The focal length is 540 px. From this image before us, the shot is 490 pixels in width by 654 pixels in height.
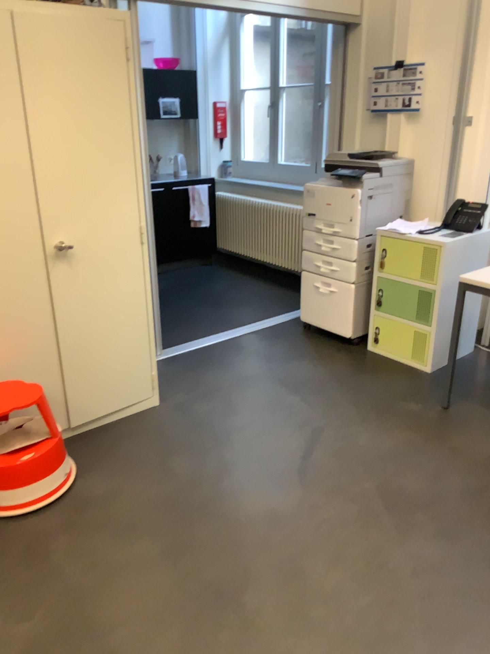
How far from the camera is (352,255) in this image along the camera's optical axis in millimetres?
3479

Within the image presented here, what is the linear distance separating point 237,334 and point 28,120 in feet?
6.95

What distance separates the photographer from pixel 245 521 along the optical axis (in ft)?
6.87

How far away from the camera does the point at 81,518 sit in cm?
212

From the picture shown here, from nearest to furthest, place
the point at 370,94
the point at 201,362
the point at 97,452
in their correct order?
the point at 97,452, the point at 201,362, the point at 370,94

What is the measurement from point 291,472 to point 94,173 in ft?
5.17

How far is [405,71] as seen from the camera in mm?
3523

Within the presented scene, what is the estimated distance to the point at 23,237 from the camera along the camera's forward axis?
225 centimetres

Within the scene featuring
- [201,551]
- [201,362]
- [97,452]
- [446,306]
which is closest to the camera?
[201,551]

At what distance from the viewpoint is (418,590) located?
5.87 feet

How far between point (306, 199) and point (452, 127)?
101 cm

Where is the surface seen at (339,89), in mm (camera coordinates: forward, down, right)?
(4090, -1746, 724)

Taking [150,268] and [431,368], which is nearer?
[150,268]

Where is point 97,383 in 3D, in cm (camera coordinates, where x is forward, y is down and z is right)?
(268, 32, -73)

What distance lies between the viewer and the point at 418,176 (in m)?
3.60

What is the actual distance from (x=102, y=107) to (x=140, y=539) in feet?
5.81

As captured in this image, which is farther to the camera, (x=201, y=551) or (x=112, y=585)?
(x=201, y=551)

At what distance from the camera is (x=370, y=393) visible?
306 cm

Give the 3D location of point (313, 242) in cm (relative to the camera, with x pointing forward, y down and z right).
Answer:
(374, -53, 49)

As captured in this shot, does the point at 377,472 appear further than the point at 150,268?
No

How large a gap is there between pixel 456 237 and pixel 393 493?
151 cm

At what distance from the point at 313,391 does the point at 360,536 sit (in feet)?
3.79

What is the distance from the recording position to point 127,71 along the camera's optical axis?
7.71 feet
